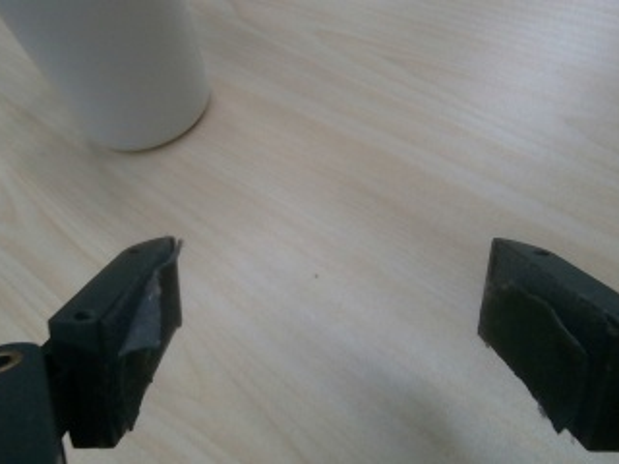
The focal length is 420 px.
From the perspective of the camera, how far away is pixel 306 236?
177 mm

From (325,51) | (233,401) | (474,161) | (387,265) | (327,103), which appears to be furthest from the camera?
(325,51)

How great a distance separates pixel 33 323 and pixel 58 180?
0.08 m

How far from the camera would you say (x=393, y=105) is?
0.22 meters

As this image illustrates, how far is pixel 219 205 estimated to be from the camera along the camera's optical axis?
0.621 ft

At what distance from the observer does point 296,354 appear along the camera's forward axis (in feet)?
0.49

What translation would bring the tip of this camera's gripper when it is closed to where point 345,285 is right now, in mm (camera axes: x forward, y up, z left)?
(51, -14, -10)

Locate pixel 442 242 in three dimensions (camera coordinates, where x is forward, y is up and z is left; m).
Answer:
(0.171, -0.004, -0.053)

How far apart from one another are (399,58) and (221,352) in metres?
0.18

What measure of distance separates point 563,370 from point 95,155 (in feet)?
0.71

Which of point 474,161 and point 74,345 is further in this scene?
point 474,161

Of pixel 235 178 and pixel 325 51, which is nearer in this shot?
pixel 235 178

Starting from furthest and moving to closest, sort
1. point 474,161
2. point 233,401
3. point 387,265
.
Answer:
point 474,161 > point 387,265 > point 233,401

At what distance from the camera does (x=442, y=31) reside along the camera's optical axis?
0.25 metres

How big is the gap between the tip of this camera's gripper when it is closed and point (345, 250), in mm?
61

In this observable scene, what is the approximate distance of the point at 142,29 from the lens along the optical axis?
0.17 metres

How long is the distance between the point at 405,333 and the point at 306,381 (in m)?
0.04

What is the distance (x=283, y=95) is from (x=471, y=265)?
0.431ft

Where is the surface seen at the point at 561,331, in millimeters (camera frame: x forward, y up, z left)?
(75, -17, -44)

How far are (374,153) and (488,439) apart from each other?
0.12m

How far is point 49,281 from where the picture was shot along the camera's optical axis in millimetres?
174

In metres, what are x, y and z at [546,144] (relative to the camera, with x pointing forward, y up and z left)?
(0.196, 0.040, -0.108)

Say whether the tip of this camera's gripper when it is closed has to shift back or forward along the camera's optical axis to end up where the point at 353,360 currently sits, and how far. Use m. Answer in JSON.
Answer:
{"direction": "forward", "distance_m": 0.036}

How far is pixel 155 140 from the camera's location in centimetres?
20.8

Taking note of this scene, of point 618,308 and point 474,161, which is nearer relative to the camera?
point 618,308

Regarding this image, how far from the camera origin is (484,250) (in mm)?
168

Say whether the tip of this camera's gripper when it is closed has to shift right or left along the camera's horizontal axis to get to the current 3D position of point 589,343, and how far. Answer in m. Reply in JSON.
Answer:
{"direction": "right", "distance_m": 0.042}
